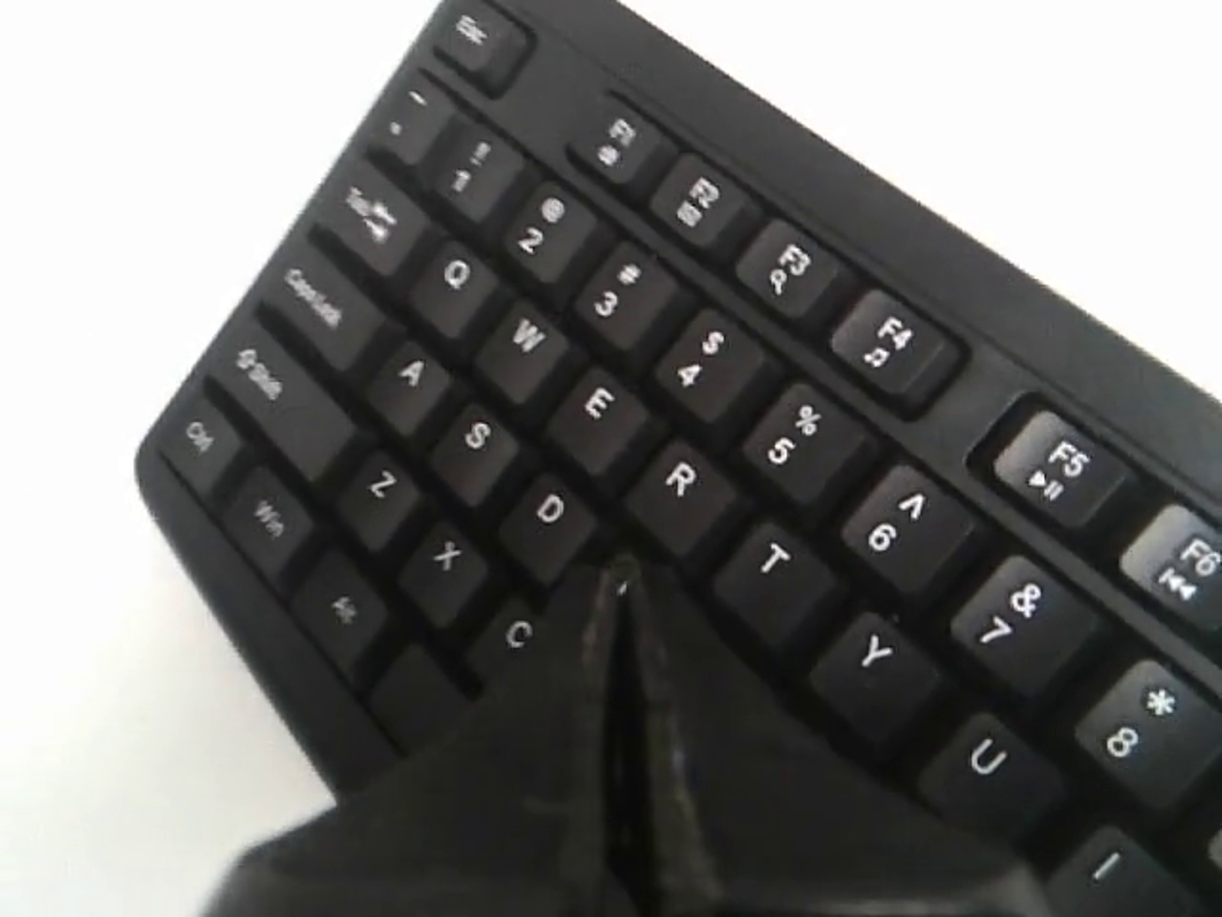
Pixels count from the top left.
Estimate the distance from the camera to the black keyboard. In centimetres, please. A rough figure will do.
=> The depth is 16cm.
